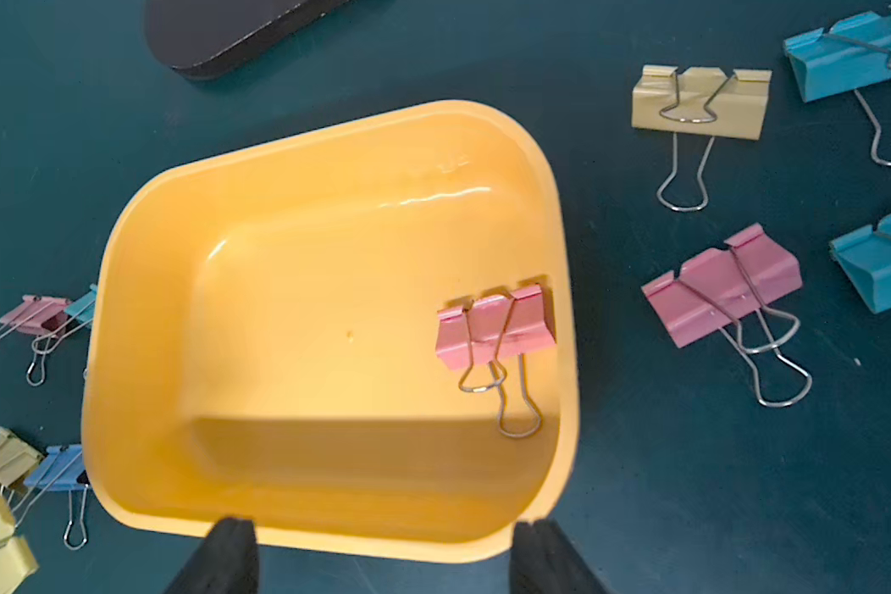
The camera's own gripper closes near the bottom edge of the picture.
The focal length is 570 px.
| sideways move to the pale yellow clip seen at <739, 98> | right: 15.6 cm |
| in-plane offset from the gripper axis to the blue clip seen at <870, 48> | right: 19.4 cm, up: 4.8 cm |
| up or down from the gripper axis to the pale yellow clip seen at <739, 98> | up |
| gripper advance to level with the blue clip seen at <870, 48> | 16.6 cm |
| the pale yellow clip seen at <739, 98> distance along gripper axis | 17.7 cm |
